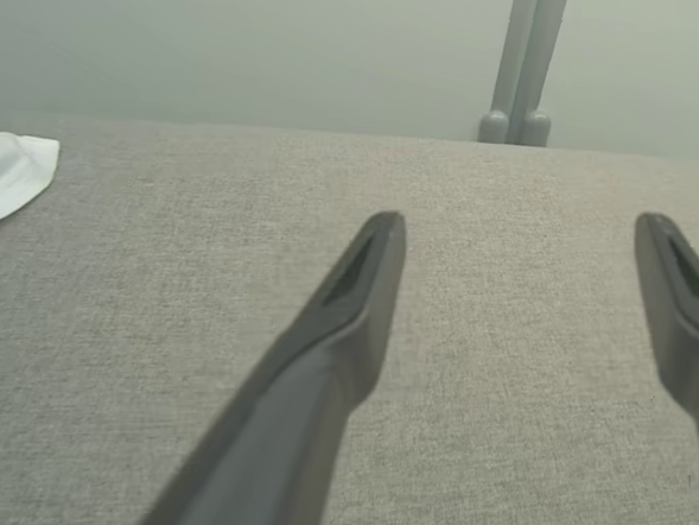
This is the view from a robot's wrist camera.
Operator: Guess how far the spot at pixel <10, 308> is from the lens. Report lengths in metres. Roughly is fine. Answer in a sentence.
Robot: The image puts the spot at pixel <10, 308> at a depth of 0.27 metres.
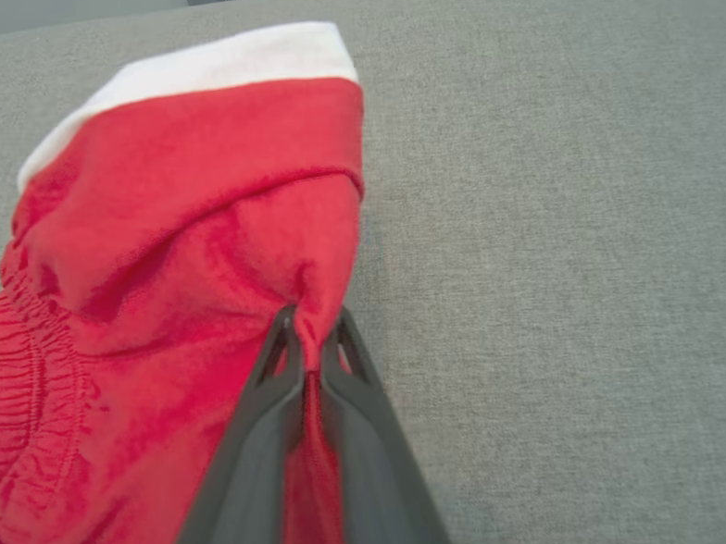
Operator: Guess how far the spot at pixel <481, 226> is from the lens. Report lengths in metres. Roughly is fine. Answer in a sentence.
Robot: The image puts the spot at pixel <481, 226> at a depth of 0.20 metres.
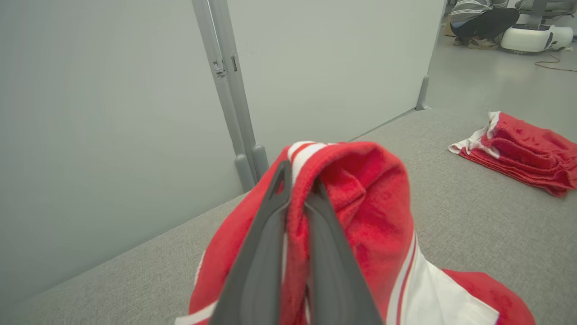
Operator: Guess how far the person at pixel <482, 20> is from the lens. Report lengths in metres. Roughly is fine. Answer in a sentence.
Robot: The image puts the person at pixel <482, 20> at a depth of 1.98 metres.
